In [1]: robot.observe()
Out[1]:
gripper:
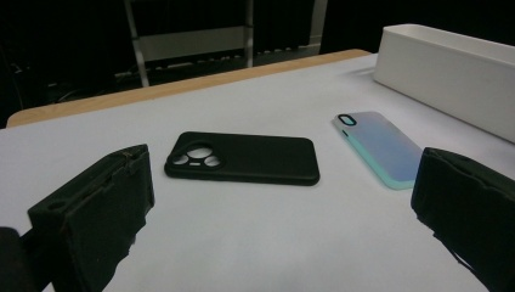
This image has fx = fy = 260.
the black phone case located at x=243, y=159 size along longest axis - 161 mm.
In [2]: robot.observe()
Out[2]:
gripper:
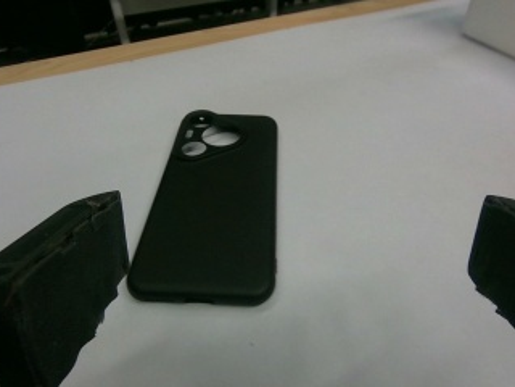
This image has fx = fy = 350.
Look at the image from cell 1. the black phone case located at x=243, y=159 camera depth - 288 mm.
